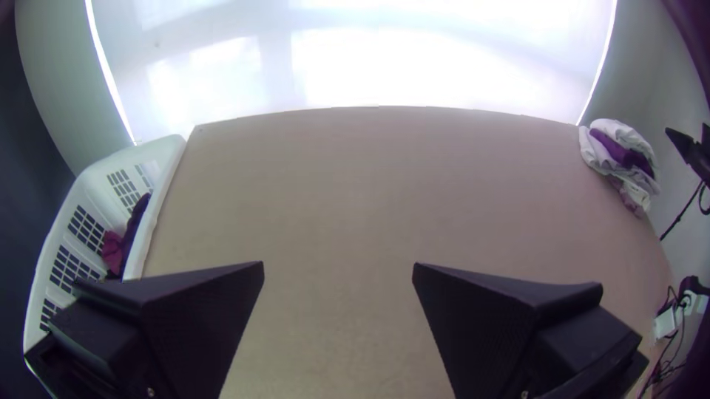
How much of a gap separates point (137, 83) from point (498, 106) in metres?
1.229

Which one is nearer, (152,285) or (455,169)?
(152,285)

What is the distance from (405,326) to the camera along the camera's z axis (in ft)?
0.763

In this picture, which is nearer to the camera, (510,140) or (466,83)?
(510,140)

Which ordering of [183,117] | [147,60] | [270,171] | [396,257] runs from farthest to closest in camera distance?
[183,117], [147,60], [270,171], [396,257]

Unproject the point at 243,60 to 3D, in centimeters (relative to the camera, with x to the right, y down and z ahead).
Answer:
(-25.4, -39.1, 58.2)

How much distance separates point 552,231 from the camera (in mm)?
298

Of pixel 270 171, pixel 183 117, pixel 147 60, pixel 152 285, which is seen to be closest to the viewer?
pixel 152 285

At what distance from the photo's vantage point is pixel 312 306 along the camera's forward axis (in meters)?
0.250

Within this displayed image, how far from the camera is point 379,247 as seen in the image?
29.5 cm

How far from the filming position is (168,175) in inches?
14.57

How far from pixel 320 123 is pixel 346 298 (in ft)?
1.085

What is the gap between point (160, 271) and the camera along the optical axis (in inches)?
10.54

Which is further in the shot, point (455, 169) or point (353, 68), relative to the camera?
point (353, 68)

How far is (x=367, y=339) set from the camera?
8.91 inches

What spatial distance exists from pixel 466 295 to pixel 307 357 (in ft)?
0.661

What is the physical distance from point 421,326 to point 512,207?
0.804 ft

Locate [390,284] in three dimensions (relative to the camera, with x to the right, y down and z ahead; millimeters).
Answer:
(58, 87, 265)

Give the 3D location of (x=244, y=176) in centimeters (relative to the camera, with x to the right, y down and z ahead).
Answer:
(-14.4, -4.4, 37.8)

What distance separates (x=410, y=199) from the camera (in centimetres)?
34.3

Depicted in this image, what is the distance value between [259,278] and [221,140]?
1.378 ft

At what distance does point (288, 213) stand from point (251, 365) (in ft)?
0.634

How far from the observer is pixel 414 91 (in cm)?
70.6
